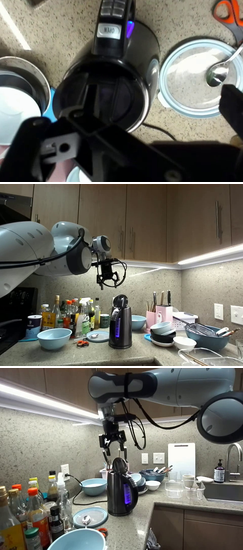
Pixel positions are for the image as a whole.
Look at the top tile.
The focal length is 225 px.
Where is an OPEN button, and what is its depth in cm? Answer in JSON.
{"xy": [109, 31], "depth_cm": 28.0}
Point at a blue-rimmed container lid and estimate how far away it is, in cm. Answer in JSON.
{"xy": [182, 83], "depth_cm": 52.5}
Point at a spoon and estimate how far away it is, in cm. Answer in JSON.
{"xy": [218, 72], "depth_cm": 48.7}
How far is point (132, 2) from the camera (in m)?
0.338
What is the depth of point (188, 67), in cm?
50.9
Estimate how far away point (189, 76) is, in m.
0.517
